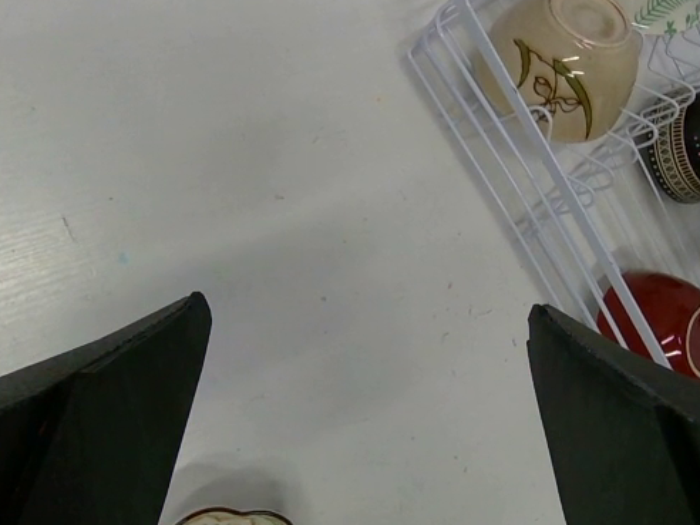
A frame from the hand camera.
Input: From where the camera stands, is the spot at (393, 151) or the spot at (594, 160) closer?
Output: spot at (393, 151)
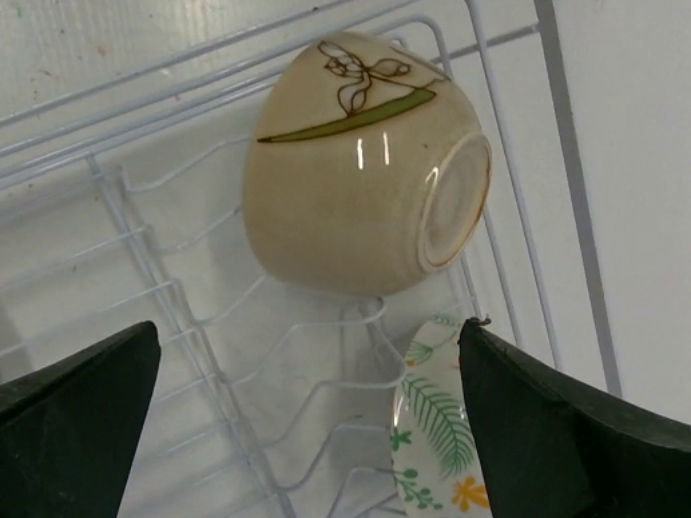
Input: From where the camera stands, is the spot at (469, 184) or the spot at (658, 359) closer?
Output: spot at (469, 184)
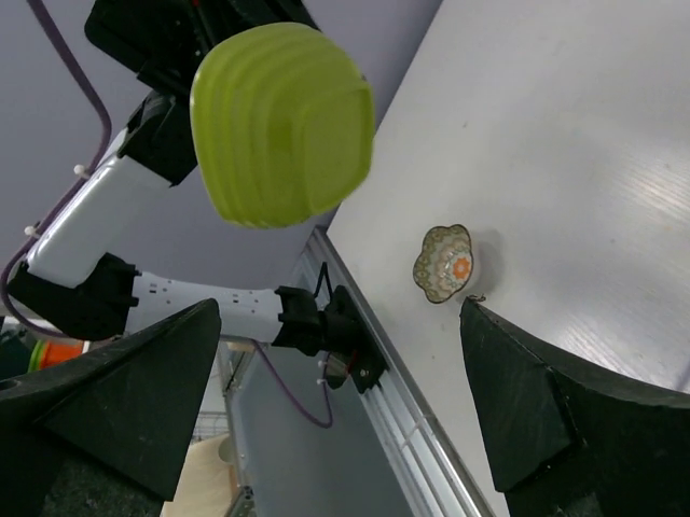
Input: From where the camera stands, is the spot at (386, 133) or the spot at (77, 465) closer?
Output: spot at (77, 465)
